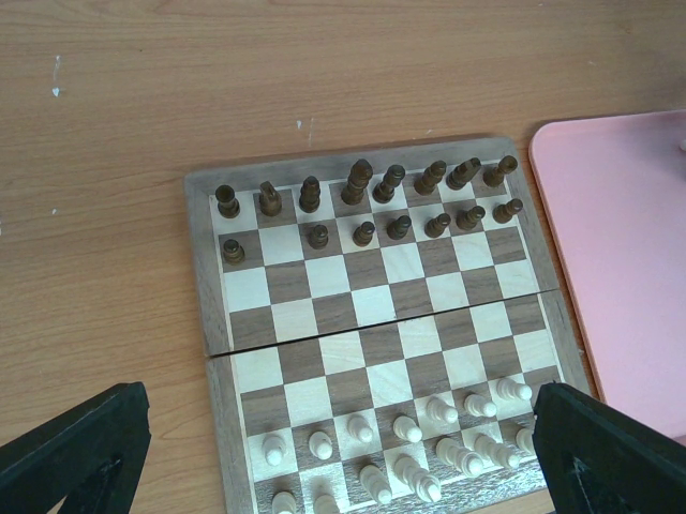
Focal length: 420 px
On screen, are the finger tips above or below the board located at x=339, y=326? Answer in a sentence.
In the image, the finger tips are below the board located at x=339, y=326.
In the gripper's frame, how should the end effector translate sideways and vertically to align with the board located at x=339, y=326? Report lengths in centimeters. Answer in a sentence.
It's 0.2 cm left and 10.7 cm down in the gripper's frame.
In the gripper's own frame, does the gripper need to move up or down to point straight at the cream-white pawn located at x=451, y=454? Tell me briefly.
Move the gripper down.
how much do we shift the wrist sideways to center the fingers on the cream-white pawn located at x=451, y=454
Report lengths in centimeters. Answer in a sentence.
The lateral shift required before the jaws line up with the cream-white pawn located at x=451, y=454 is 7.5 cm right.
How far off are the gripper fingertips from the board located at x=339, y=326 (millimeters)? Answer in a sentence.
From the end effector fingertips to the board located at x=339, y=326 it is 220 mm.
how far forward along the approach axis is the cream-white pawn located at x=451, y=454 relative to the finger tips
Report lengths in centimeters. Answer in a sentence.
The along-axis distance from the fingertips to the cream-white pawn located at x=451, y=454 works out to 13.0 cm.
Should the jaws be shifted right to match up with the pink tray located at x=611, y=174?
yes
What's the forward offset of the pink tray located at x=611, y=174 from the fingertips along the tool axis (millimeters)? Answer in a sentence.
Measured along the approach axis, the fingertips are short of the pink tray located at x=611, y=174 by 337 mm.
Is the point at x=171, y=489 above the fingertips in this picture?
No.
